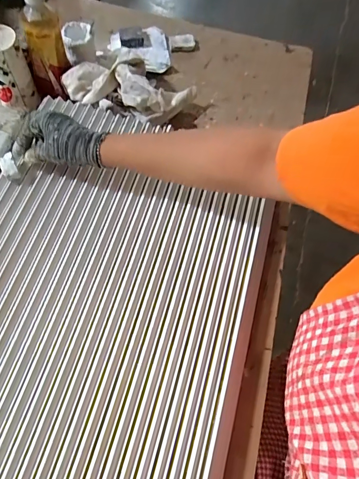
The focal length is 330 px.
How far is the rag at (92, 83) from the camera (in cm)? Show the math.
Edges: (61, 83), (117, 83)
True span ~ 10.2 cm
Apparent span = 117 - 61 = 56 px
Distance = focal length * true span / apparent span = 330 * 10.2 / 56 = 60.1 cm
